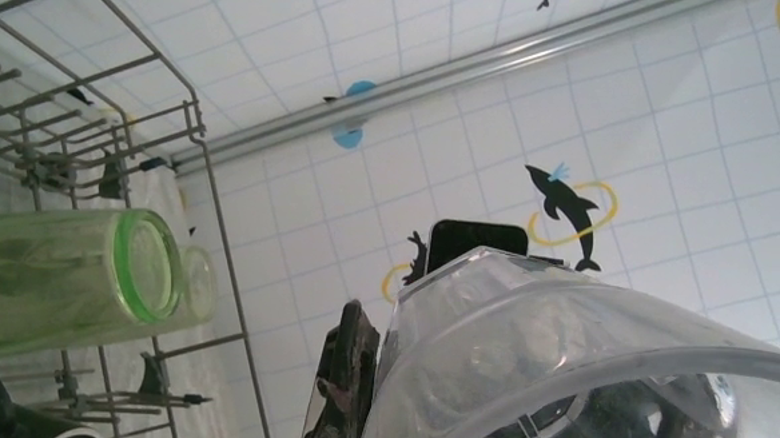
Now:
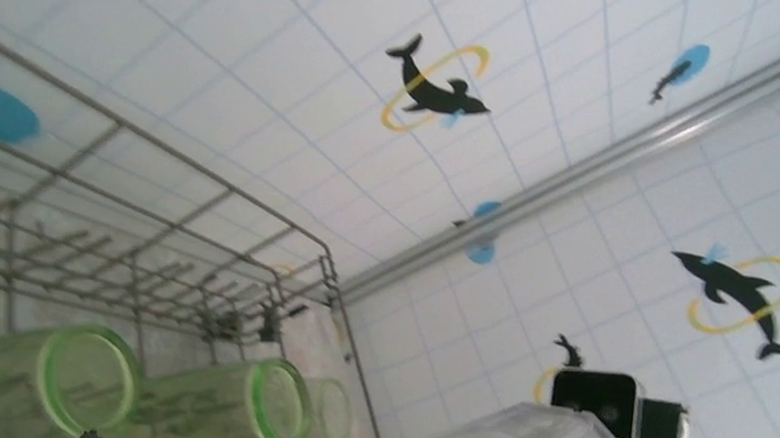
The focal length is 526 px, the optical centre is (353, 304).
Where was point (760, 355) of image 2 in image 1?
[576, 269]
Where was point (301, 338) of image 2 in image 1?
[142, 201]
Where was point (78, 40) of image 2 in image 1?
out of view
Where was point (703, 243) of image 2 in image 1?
[551, 161]
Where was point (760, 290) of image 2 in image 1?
[588, 212]
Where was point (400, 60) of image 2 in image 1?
out of view
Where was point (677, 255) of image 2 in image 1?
[529, 169]
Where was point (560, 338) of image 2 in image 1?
[413, 235]
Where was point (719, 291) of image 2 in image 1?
[556, 208]
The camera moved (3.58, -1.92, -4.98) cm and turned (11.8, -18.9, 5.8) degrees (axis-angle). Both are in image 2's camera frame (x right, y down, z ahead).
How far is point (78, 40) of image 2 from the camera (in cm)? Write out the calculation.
In image 1: out of view, so can't triangulate
Estimated depth ≈ 38.7 cm
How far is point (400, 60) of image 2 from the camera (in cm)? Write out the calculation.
In image 1: out of view, so can't triangulate
Estimated depth ≈ 50.7 cm
